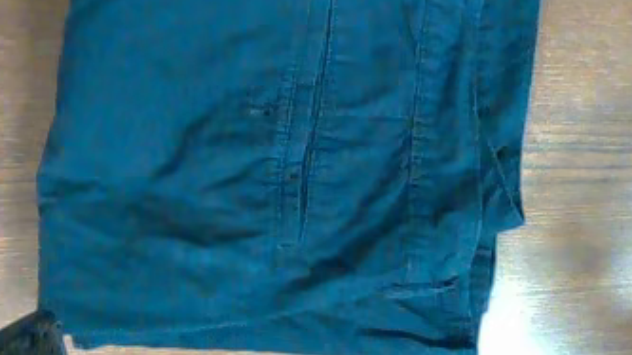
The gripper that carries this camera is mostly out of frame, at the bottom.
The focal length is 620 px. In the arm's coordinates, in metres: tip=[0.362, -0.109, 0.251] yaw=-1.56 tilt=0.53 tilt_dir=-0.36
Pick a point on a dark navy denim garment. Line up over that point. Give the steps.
Dark navy denim garment: at (281, 168)
Where the gripper would land: (274, 204)
Error right in the image ≈ 0.003 m
Error up in the image ≈ 0.019 m
Image right, in the arm's axes = (cos(yaw), sin(yaw)) = (cos(-1.56), sin(-1.56)) = (0.011, -1.000)
Image up, in the arm's axes = (-sin(yaw), cos(yaw)) = (1.000, 0.011)
Move = error right × image right + error up × image up = 0.003 × (0.011, -1.000) + 0.019 × (1.000, 0.011) = (0.019, -0.003) m
Target = tip + move = (0.362, -0.109) + (0.019, -0.003) = (0.381, -0.112) m
Distance to move = √(0.019² + (-0.003)²) = 0.019 m
Lined up before the move (within 0.02 m)? 0.019 < 0.02, so yes
